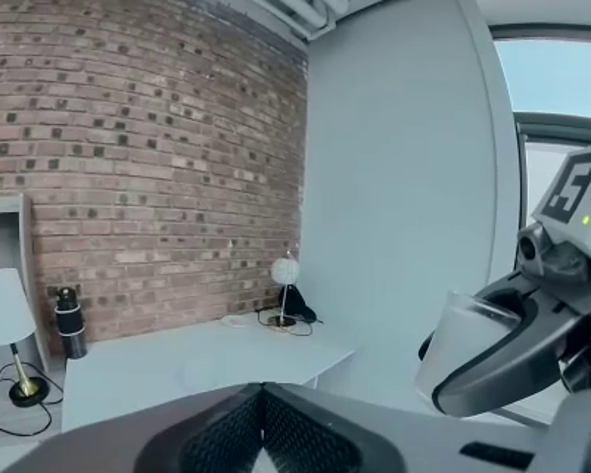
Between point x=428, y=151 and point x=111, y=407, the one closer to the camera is point x=111, y=407.
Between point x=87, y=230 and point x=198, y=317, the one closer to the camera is point x=87, y=230.
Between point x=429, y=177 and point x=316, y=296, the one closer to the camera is point x=429, y=177.
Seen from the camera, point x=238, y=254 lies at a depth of 1.128 m.
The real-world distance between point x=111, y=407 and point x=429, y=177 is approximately 1.530 m.
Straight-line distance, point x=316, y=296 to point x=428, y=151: 1.043 m.
